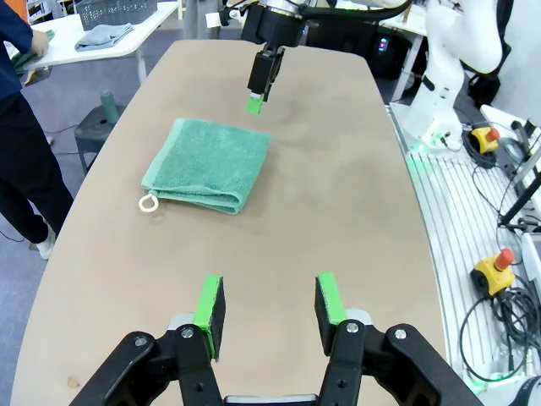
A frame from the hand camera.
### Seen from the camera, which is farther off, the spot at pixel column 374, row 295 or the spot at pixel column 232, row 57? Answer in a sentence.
As for the spot at pixel column 374, row 295 and the spot at pixel column 232, row 57, the farther away is the spot at pixel column 232, row 57.

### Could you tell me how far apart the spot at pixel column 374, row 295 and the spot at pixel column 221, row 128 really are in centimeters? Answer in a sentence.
From the spot at pixel column 374, row 295 to the spot at pixel column 221, row 128 it is 38.6 cm.

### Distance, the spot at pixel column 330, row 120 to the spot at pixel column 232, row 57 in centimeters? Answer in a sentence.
The estimated distance from the spot at pixel column 232, row 57 to the spot at pixel column 330, row 120 is 35.9 cm.

